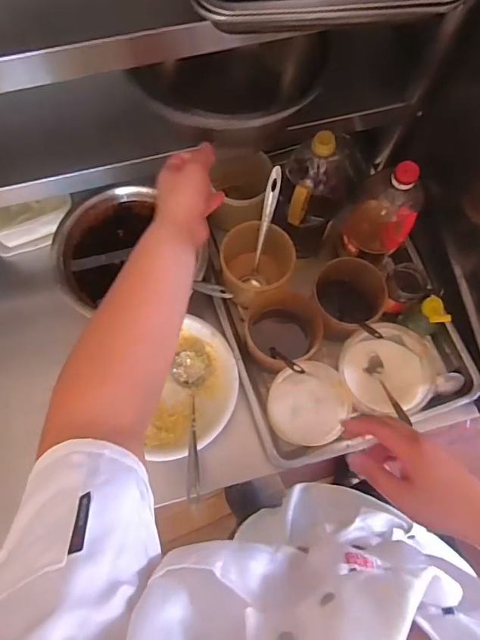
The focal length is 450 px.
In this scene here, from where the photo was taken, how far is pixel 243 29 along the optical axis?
0.486m

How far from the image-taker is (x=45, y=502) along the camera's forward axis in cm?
32.1

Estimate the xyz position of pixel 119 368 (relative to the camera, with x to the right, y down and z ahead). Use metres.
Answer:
(-0.111, 0.045, 0.411)

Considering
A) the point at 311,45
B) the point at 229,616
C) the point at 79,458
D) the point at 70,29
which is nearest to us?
the point at 229,616

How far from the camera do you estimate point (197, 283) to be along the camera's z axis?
0.759m

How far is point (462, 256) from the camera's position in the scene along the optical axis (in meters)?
0.862

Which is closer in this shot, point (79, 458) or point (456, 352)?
point (79, 458)

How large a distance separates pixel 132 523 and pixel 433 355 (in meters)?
0.675

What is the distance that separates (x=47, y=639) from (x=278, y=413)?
1.902ft

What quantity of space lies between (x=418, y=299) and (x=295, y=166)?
0.299m

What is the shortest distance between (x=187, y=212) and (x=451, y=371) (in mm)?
587

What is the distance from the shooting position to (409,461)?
0.442 metres

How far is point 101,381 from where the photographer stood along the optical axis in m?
0.405

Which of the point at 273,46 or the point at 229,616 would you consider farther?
the point at 273,46

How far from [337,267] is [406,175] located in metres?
0.200

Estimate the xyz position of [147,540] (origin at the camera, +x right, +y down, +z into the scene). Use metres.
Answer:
(-0.069, 0.165, 0.335)

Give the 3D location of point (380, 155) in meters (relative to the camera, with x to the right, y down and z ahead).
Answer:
(0.281, -0.330, 0.896)

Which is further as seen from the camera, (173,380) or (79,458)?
(173,380)

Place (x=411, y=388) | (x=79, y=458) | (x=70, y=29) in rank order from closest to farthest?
(x=79, y=458), (x=411, y=388), (x=70, y=29)

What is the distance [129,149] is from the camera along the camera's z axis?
2.841 feet

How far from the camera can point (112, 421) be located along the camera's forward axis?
396 millimetres

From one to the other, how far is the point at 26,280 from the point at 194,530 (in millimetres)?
974

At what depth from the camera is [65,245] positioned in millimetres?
801
